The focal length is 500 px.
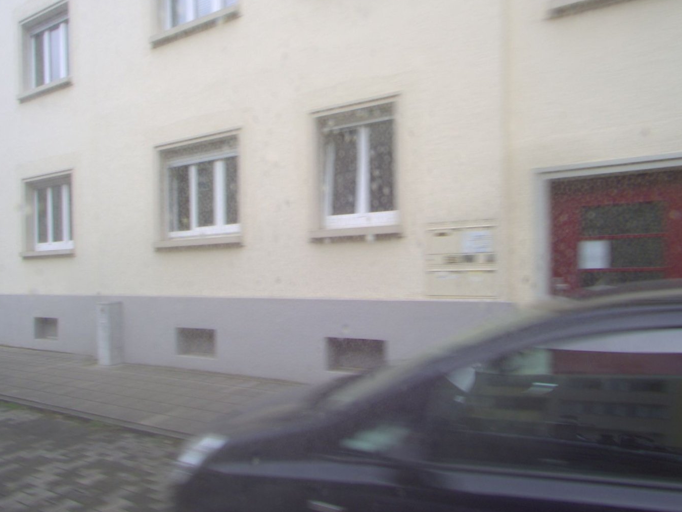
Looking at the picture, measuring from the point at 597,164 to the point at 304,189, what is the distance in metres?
3.33

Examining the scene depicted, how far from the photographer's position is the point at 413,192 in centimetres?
569

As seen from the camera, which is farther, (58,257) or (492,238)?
(58,257)

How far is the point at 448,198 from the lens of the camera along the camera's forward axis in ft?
18.0

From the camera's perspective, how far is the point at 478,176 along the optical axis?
5355 mm

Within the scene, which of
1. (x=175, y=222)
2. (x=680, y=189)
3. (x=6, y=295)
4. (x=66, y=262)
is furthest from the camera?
(x=6, y=295)

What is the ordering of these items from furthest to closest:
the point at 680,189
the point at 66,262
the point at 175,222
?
the point at 66,262 > the point at 175,222 > the point at 680,189

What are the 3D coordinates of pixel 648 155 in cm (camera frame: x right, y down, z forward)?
(284, -89, 470)

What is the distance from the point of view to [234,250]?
6.99m

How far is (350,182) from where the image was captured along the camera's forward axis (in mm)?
8267

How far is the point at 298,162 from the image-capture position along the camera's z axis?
21.3 feet

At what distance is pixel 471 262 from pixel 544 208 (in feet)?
2.90

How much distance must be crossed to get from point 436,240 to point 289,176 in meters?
2.17

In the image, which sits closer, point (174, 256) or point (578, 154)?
point (578, 154)

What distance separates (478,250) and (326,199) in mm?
2101

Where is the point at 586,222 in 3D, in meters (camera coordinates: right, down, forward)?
(2.47, -0.31, 5.08)

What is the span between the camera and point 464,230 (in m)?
5.36

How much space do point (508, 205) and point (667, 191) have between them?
140cm

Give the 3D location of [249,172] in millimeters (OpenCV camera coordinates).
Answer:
(-1254, -1100, 6867)

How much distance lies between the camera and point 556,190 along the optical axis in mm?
5247

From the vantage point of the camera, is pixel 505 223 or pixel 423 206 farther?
pixel 423 206

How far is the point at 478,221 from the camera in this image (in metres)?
5.32

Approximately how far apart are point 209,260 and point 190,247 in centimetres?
43
